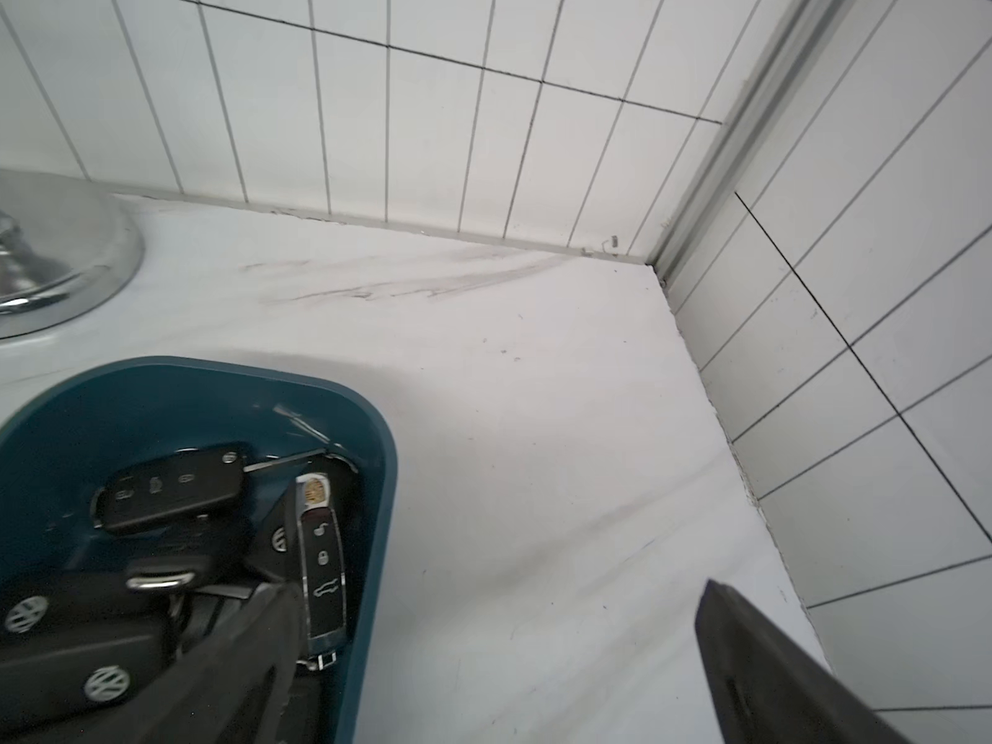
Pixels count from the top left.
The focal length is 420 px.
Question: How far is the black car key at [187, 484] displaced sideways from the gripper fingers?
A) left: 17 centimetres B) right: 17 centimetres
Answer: A) left: 17 centimetres

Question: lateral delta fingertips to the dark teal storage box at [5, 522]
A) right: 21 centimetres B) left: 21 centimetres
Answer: B) left: 21 centimetres

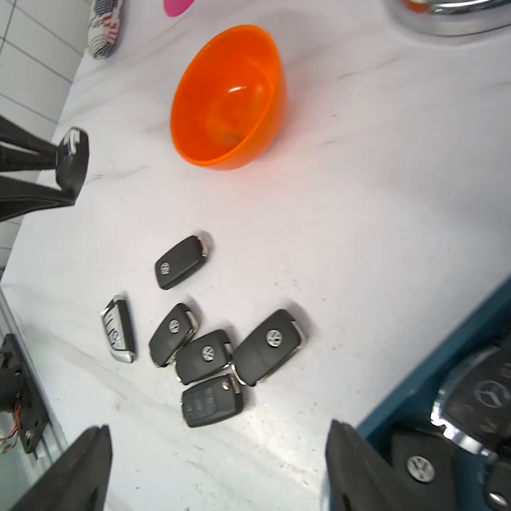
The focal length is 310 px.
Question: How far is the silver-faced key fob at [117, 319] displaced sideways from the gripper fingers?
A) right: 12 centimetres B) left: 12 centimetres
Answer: B) left: 12 centimetres

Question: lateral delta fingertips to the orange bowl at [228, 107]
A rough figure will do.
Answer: Right: 1 centimetre.

